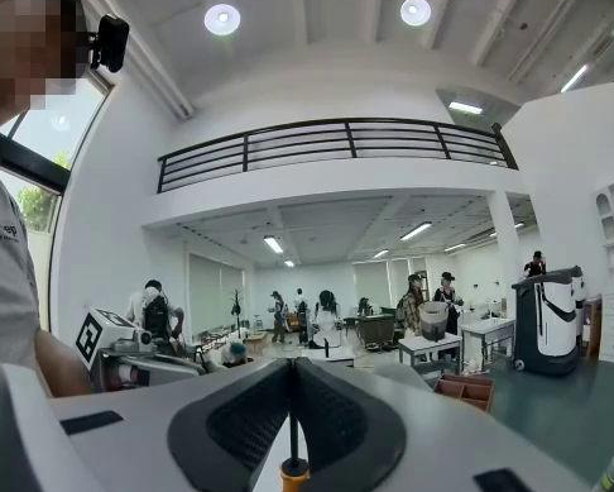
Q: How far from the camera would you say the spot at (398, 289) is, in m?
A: 5.78
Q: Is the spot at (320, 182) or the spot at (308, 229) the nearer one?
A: spot at (320, 182)
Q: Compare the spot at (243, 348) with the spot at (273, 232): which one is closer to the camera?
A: spot at (243, 348)
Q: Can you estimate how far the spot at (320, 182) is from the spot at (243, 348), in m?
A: 2.91
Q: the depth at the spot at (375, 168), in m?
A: 2.25
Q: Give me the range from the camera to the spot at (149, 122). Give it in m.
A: 2.39
